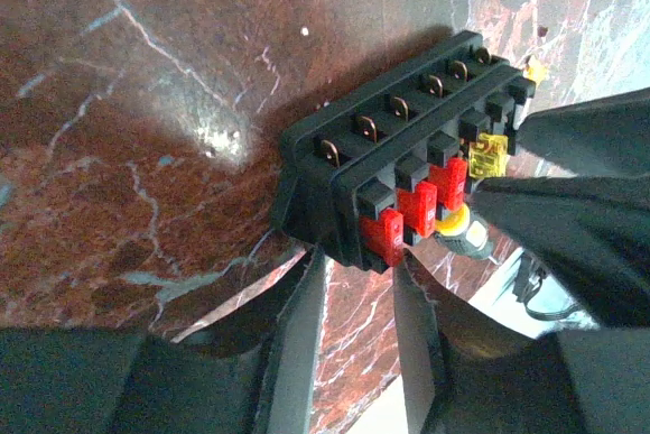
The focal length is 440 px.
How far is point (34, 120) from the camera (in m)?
0.08
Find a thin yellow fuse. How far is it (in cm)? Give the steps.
Position in the image: (489, 153)
Opposite edges: (469, 156), (507, 156)
Size in pixels = 507 - 469 = 38 px
Actual size ≈ 1.3 cm
Depth = focal length · actual size / size in pixels = 440 · 1.3 / 38 = 15.1 cm
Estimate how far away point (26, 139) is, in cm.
7.9
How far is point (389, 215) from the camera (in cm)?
12.0
